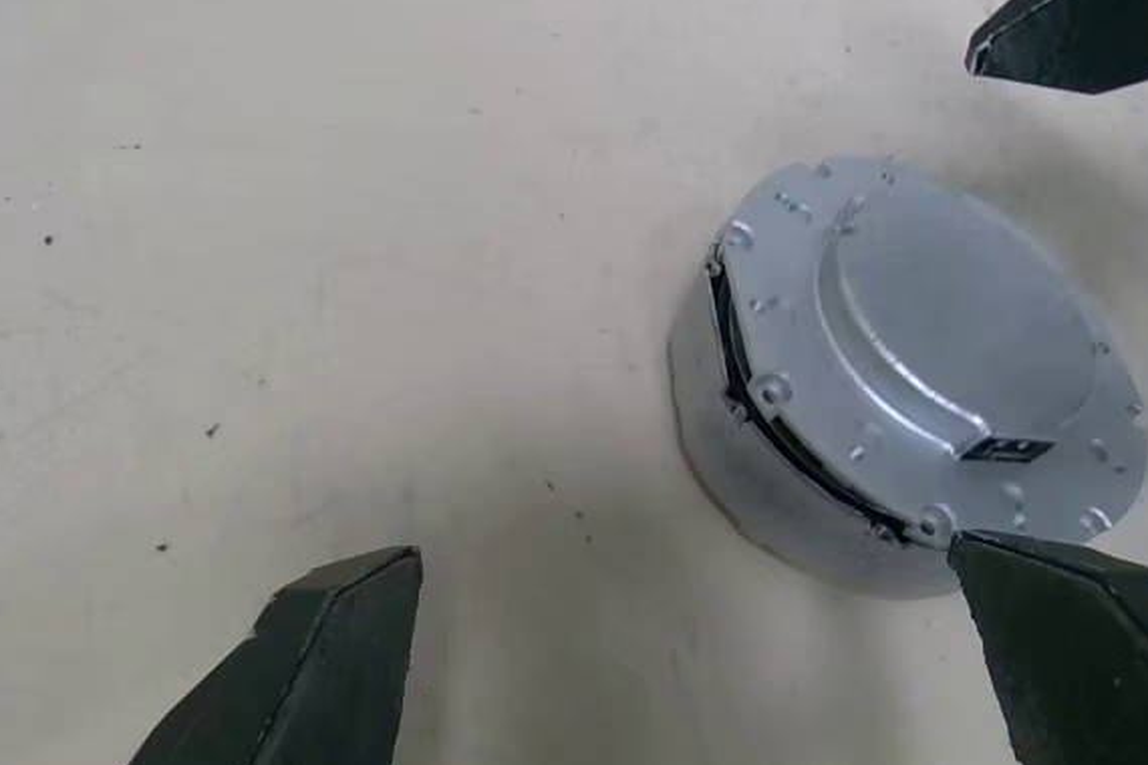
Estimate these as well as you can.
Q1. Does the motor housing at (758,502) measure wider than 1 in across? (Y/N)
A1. Y

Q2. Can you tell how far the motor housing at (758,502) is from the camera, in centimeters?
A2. 14.1 cm

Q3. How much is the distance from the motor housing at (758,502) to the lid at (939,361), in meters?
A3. 0.040 m

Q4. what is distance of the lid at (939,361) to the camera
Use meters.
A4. 0.137 m

